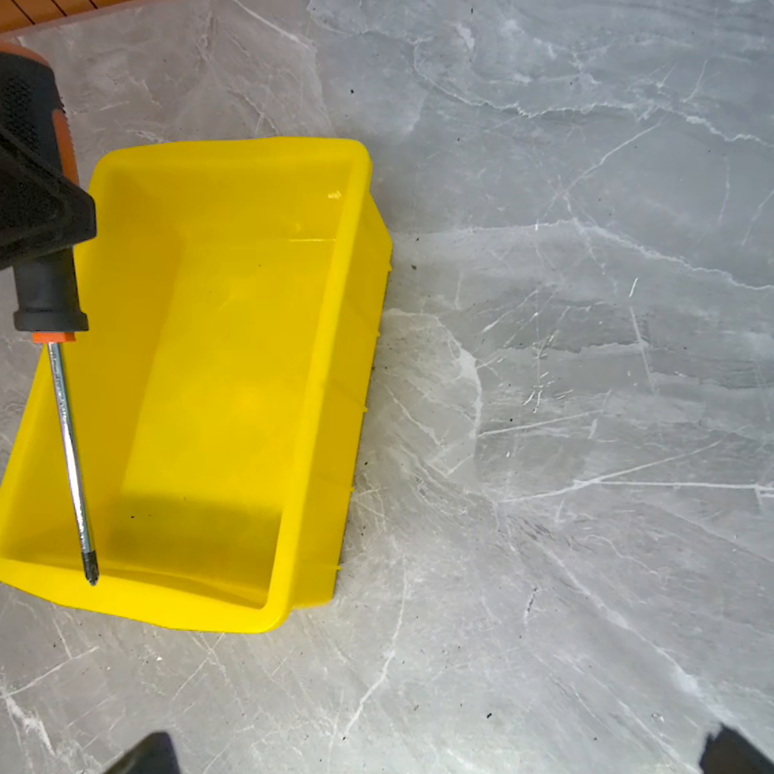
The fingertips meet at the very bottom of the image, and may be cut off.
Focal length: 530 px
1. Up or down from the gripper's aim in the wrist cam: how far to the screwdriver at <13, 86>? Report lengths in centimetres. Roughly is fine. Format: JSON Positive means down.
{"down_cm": -12}
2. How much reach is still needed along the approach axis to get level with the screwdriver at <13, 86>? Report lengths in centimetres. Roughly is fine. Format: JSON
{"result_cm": 16}
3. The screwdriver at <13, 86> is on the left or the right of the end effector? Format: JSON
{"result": "left"}
